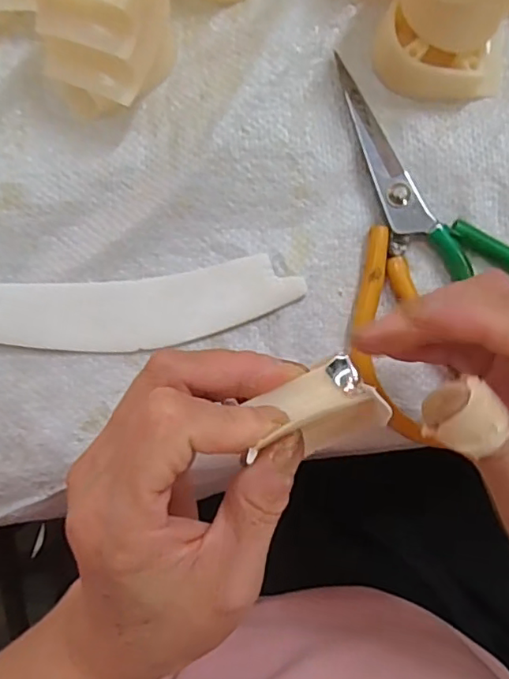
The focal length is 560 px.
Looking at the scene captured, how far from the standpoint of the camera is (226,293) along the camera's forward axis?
0.274m

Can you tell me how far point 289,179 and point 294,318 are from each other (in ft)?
0.228

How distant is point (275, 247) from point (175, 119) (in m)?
0.081

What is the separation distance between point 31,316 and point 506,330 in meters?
0.215

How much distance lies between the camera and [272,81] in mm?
278

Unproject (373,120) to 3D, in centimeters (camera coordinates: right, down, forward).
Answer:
(5.9, -10.7, 27.6)

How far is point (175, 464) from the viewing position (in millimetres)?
156

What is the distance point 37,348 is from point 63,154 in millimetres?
96

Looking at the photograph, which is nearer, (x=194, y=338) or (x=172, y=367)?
(x=172, y=367)

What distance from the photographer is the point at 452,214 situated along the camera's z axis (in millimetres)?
274

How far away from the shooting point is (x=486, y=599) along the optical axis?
374 millimetres

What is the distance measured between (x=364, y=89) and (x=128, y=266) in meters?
0.146

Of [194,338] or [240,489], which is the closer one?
[240,489]

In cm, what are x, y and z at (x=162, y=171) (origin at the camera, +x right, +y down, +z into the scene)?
(-4.5, -8.2, 28.2)

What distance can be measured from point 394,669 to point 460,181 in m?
0.232

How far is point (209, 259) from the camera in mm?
281

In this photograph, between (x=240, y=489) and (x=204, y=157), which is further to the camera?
(x=204, y=157)

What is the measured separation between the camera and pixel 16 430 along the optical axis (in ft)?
0.901

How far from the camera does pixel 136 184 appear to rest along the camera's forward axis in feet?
0.931

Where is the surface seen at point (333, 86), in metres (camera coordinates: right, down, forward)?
(0.040, -0.126, 0.283)

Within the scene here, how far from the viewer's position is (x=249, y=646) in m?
0.252
